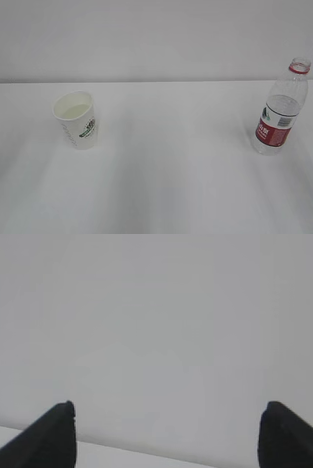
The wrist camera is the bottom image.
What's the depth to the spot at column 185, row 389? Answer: 0.582 metres.
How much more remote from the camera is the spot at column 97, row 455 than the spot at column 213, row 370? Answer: 0.092 metres.
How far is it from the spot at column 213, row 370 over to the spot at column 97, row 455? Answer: 0.267 metres.
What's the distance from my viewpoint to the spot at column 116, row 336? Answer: 0.576 metres.
